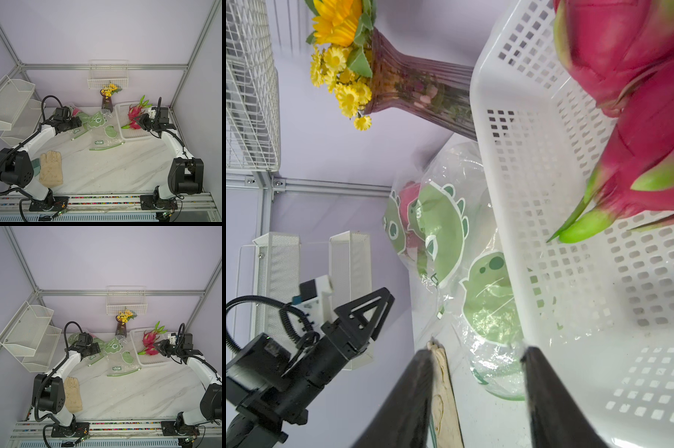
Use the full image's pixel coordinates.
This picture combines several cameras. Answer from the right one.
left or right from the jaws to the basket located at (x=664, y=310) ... Right
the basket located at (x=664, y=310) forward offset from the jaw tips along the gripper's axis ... 11 cm
